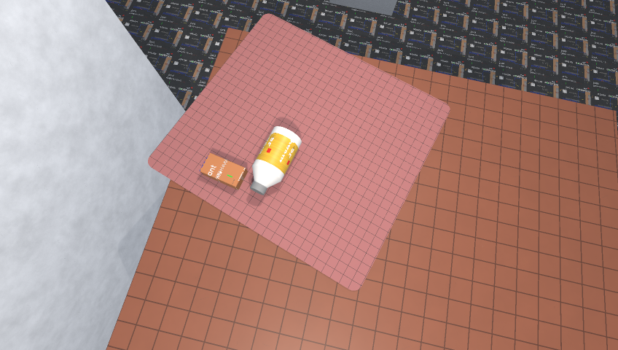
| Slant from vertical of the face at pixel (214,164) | 90° |
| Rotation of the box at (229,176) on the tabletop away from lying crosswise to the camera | 23° |
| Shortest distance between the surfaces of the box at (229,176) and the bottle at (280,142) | 1.4 centimeters |
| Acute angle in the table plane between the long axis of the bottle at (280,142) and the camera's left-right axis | 64° |
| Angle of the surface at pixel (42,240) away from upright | 0° |
